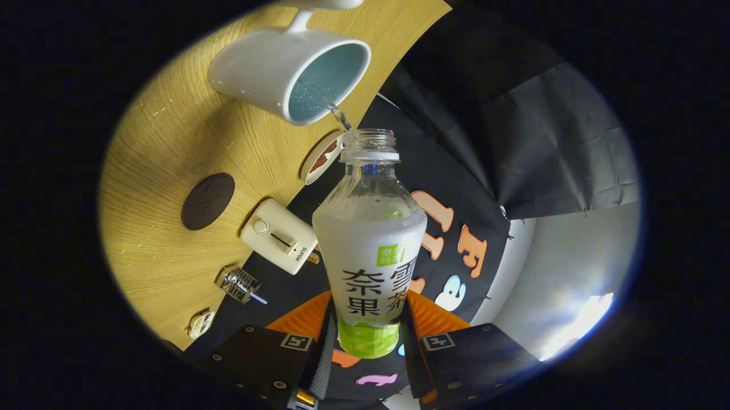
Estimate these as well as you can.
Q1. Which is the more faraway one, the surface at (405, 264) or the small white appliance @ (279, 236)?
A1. The small white appliance @ (279, 236)

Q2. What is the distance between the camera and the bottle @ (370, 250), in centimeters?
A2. Around 7.7 cm

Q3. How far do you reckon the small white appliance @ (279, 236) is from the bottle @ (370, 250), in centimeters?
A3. Around 32.2 cm

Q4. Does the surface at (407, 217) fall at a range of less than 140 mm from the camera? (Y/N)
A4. Y

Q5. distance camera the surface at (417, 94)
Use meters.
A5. Around 0.751 m

